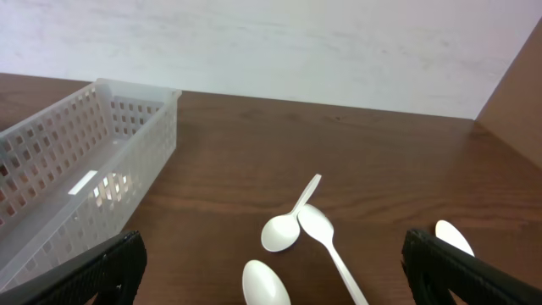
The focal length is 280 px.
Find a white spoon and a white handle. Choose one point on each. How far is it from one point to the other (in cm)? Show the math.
White spoon: pixel (264, 291), depth ≈ 24.6 cm
White handle: pixel (345, 274), depth ≈ 27.6 cm
Difference across the image ≈ 8.1 cm
Depth difference = 27.6 − 24.6 = 3.0 cm
Total distance = √(difference across the image² + depth difference²) = √(8.1² + 3.0²) = 8.6 cm
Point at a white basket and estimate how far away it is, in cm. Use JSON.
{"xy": [104, 131], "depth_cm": 40.5}
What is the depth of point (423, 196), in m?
0.396
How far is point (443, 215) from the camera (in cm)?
36.8
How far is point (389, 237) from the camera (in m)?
0.323
